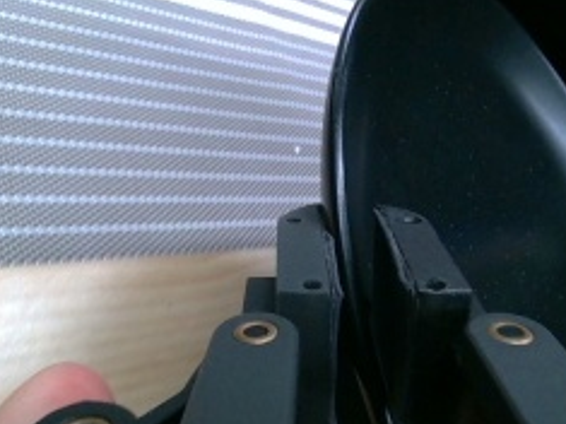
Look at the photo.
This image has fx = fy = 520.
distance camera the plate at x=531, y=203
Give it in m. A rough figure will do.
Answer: 0.21 m
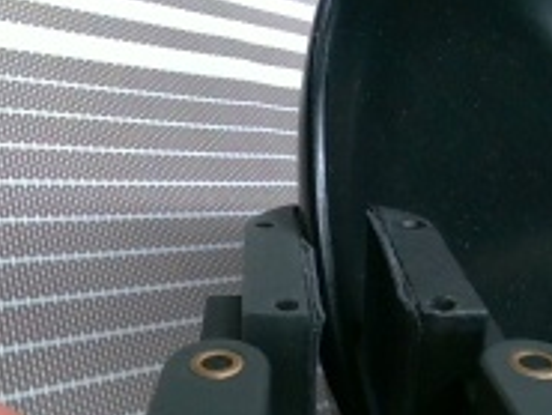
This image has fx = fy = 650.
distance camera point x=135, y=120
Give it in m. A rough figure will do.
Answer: 0.24 m
